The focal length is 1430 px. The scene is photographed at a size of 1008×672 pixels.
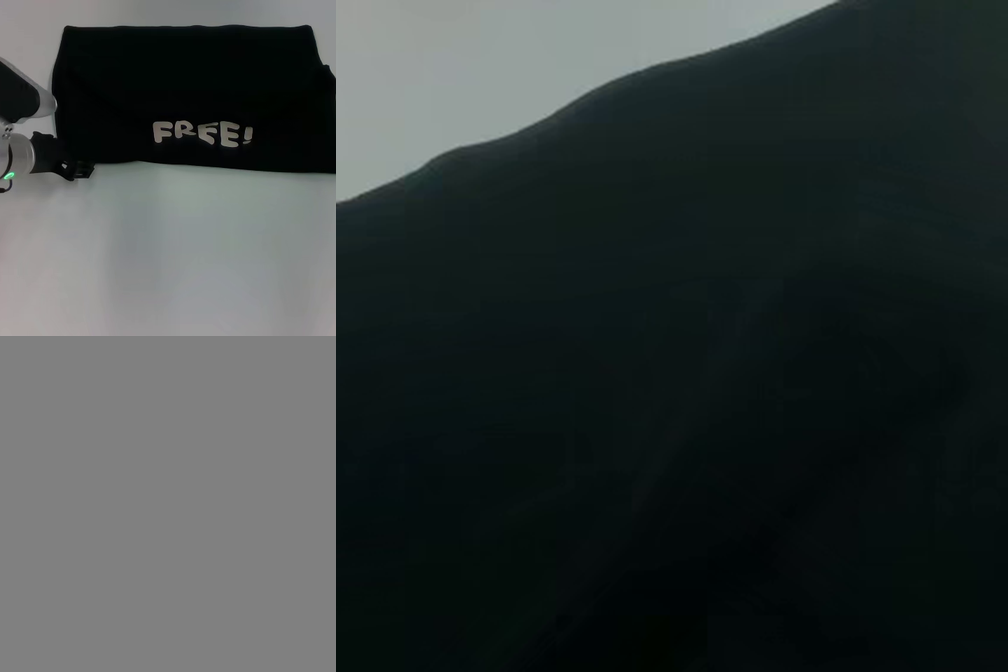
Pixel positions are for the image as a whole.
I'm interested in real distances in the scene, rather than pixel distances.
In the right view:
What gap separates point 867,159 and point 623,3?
21.2cm

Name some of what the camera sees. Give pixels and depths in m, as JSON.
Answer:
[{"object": "shirt", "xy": [545, 453], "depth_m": 0.410}]

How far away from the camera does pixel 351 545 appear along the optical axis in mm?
427

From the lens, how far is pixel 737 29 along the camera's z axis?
539mm

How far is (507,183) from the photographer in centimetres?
52.8

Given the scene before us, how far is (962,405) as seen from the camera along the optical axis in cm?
31.1

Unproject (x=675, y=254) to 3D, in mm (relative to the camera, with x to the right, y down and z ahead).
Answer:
(1, -25, 446)

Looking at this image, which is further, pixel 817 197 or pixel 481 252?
pixel 481 252

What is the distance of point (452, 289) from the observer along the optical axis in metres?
0.499

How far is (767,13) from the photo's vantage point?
0.537 m

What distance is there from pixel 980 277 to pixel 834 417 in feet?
0.155

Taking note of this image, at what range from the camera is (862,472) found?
31.4 centimetres

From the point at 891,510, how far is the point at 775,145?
17.9 cm

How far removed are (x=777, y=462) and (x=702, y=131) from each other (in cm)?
19.3

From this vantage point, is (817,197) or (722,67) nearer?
(817,197)

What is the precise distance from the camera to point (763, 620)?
1.027ft

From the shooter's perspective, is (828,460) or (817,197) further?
(817,197)

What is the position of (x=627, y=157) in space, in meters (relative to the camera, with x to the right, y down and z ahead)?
(-0.015, -0.061, 0.496)
